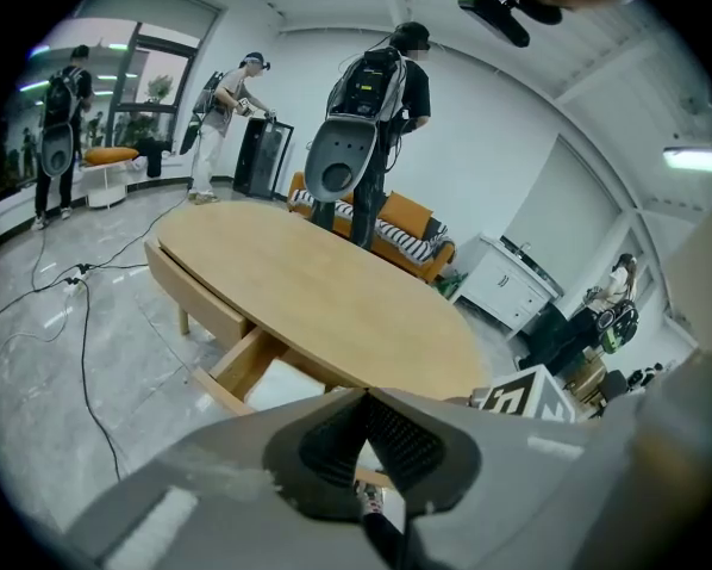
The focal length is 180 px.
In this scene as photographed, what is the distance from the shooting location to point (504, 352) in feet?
4.660

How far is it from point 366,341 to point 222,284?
0.281 meters

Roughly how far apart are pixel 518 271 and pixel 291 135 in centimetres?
315.4

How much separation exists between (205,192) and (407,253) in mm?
2253

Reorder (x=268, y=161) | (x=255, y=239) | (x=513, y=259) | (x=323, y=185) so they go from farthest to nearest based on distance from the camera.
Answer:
(x=268, y=161), (x=513, y=259), (x=323, y=185), (x=255, y=239)

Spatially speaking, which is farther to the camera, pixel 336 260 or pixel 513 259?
pixel 513 259

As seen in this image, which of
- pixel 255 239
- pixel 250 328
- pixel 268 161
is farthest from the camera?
pixel 268 161

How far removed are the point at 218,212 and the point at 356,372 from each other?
630mm

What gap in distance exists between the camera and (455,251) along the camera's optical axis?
144.9cm

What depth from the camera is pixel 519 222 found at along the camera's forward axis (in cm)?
165.0

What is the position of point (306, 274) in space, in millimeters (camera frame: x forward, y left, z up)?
(408, 114, 24)

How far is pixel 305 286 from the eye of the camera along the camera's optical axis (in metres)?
0.373

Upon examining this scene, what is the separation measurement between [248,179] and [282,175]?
496 mm

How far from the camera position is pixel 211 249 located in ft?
1.120

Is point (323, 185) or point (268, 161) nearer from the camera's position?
point (323, 185)

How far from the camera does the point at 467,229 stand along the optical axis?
1835 mm

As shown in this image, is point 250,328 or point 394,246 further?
point 394,246

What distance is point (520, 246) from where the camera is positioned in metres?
1.700

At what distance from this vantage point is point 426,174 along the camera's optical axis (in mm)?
1779

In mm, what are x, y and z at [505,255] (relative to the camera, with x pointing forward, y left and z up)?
(1377, -1387, 290)

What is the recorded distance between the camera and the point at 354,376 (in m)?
0.248

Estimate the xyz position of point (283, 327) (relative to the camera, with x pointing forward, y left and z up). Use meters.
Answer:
(0.270, 0.115, -0.066)

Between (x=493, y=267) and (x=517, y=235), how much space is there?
32.31 inches
